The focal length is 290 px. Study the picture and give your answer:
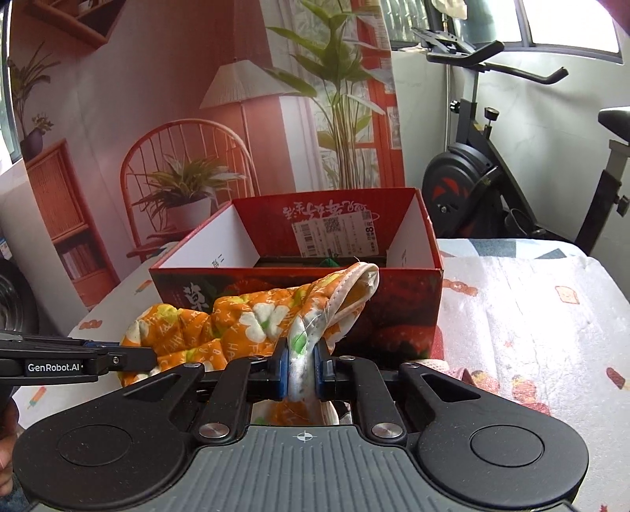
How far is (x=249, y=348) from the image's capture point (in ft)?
0.60

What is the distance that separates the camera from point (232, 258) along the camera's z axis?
17.96 inches

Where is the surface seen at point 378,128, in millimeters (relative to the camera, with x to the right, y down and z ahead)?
(246, -468, 833)

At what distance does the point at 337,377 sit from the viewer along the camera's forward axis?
9.5cm

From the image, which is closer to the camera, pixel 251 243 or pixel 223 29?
pixel 251 243

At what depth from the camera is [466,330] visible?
31.5cm

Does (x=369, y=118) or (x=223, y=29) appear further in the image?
(x=369, y=118)

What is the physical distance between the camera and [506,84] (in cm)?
77.5

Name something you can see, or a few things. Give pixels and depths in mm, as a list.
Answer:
- bench (532, 327): 285 mm
- red box (299, 252): 497 mm

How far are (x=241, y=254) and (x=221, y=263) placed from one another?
0.189 feet

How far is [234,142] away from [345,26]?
0.51 metres

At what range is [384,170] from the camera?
907 millimetres

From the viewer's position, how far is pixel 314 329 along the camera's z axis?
5.13 inches

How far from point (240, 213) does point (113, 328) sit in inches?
12.16

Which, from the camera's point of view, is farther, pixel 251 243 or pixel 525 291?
pixel 251 243

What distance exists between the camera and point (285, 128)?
0.78m

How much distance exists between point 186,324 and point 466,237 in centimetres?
111.3

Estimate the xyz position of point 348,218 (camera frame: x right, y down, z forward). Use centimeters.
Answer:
(7.2, -8.8, 44.3)
